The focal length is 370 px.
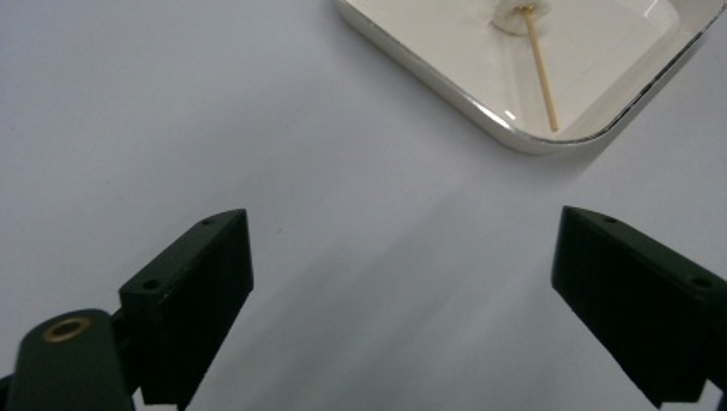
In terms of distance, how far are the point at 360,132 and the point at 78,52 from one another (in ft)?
0.47

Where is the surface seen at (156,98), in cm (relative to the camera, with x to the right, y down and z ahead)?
(-9.2, -4.8, 16.5)

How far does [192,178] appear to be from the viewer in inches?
5.86

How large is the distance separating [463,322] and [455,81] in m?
0.11

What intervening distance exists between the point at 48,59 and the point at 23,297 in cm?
11.4

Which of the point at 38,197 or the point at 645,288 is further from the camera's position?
the point at 38,197

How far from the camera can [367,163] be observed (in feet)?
0.50

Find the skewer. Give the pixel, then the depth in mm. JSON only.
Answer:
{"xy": [542, 81], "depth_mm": 169}

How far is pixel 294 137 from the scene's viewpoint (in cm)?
15.8

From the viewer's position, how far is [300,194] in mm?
147

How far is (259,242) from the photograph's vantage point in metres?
0.14

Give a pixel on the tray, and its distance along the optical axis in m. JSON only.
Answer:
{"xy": [534, 139], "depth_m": 0.137}

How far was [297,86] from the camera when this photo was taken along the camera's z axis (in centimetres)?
16.9

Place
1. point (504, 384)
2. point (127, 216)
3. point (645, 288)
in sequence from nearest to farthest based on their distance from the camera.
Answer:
point (645, 288) < point (504, 384) < point (127, 216)

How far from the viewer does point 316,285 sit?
132 millimetres

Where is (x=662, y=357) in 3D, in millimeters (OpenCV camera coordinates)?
(54, 28, 67)

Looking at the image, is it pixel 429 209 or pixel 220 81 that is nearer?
pixel 429 209

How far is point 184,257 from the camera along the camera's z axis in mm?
71

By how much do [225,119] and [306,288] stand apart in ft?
0.27
